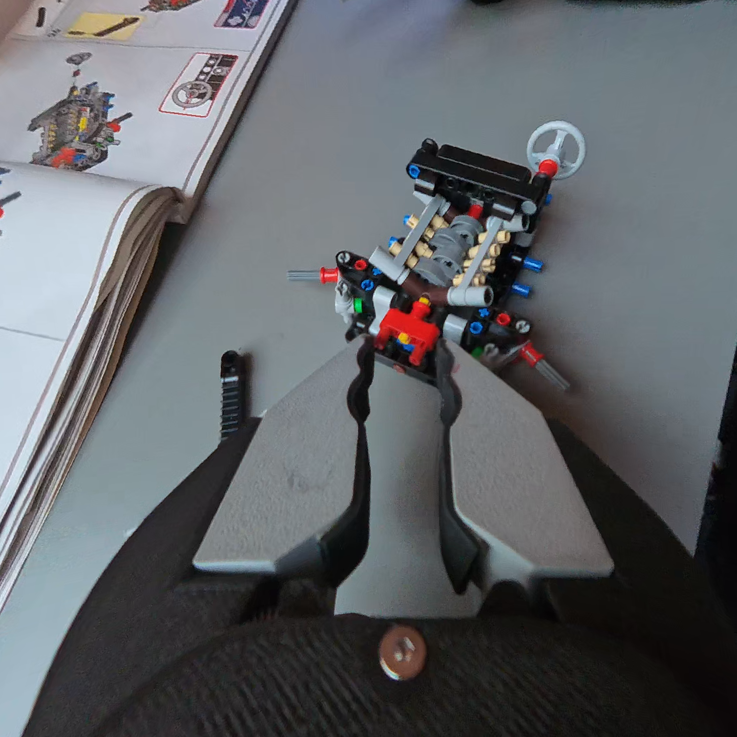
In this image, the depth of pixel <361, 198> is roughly twenty-two centimetres.
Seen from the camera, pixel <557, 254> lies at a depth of nineteen centimetres.
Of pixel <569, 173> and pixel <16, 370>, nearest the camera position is pixel <569, 173>.
